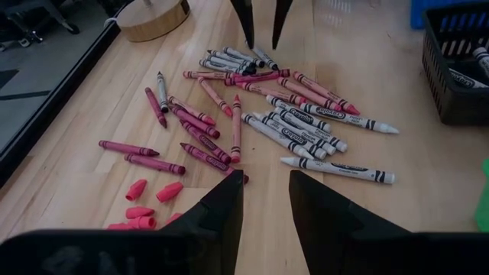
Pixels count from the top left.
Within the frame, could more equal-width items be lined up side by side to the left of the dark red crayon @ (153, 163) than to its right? no
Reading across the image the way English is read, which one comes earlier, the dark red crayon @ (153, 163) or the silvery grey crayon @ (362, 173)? the dark red crayon
